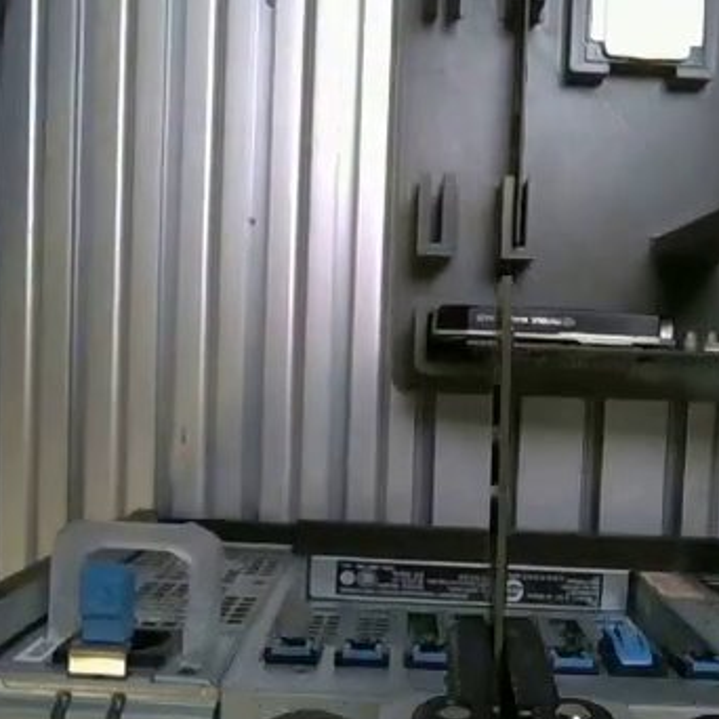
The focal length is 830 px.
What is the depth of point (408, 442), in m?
0.384
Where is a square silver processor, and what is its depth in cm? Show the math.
Position in the image: (648, 7)
Opposite edges: (589, 10), (705, 10)
Apparent span = 705 − 589 = 116 px
True span ≈ 5.1 cm
Distance = focal length × true span ÷ apparent span = 830 × 5.1 ÷ 116 = 36.5 cm
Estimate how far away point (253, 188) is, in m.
0.377
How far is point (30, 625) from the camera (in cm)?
24.7
